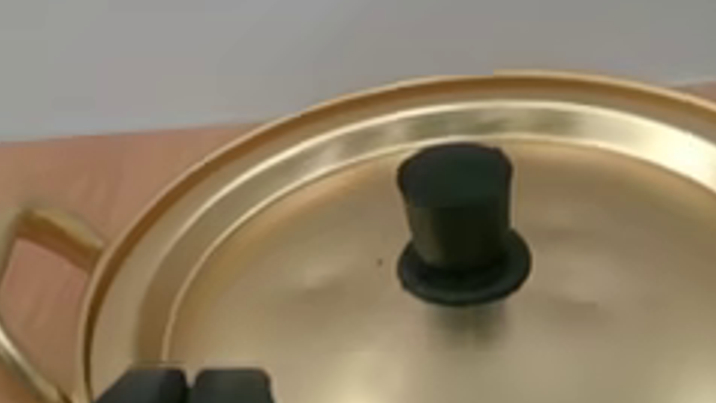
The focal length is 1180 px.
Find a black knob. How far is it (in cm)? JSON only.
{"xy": [461, 218], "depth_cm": 21.9}
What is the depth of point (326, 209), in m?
0.27
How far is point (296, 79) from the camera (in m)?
0.44
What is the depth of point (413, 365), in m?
0.21
